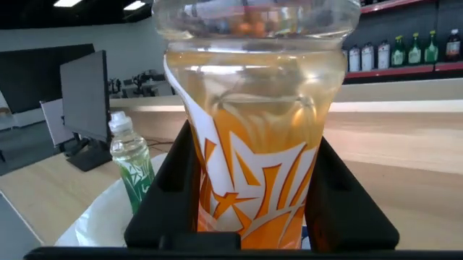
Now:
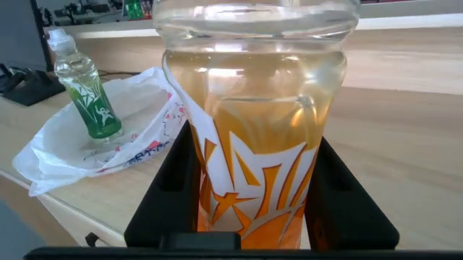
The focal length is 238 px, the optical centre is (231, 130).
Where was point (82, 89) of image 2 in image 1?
[132, 168]
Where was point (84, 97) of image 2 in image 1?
[132, 175]
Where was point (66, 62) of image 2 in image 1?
[121, 142]
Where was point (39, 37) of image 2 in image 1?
[105, 109]
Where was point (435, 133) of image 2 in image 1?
out of view
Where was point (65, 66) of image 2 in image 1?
[120, 145]
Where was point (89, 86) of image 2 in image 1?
[138, 165]
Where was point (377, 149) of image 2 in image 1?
out of view
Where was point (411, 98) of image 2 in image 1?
out of view
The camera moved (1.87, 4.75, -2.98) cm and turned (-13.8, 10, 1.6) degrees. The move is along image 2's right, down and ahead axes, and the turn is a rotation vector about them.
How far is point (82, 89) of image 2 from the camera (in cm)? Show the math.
In image 1: (132, 168)
Lens distortion: small
Without the rotation = (132, 168) rotated by (13.8, -10, -1.6) degrees = (81, 115)
Parallax in y = 115 − 89 = 26 px
Pixels from centre = 115 − 130 = -15 px
Depth = (focal length × move down − pixels from centre × move ahead) ÷ parallax = (238 × 4.75 − (-15) × (-2.98)) ÷ 26 = (1130.5 − 44.7) ÷ 26 = 1085.8 ÷ 26 = 41.8 cm
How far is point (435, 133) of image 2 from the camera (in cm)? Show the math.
In image 1: out of view, so can't triangulate
Depth by eye ≈ 34.2 cm
